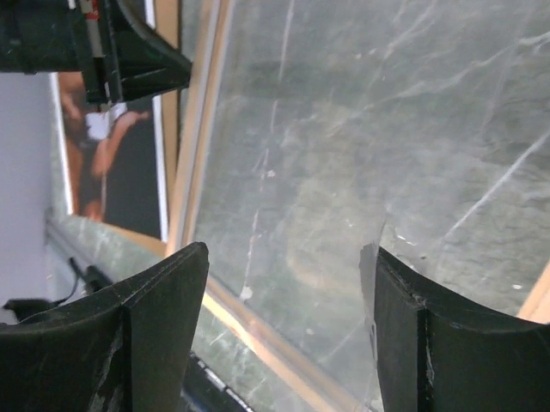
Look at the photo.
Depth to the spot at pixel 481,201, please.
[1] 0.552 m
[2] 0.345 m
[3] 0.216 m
3
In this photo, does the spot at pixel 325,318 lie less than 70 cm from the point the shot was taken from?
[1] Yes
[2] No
1
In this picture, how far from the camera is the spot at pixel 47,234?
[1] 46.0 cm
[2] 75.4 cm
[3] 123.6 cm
2
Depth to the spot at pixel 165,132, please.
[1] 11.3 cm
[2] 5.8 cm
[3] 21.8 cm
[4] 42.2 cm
4
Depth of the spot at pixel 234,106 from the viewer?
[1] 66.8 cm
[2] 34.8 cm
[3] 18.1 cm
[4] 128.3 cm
2
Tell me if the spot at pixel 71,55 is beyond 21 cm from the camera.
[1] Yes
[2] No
1
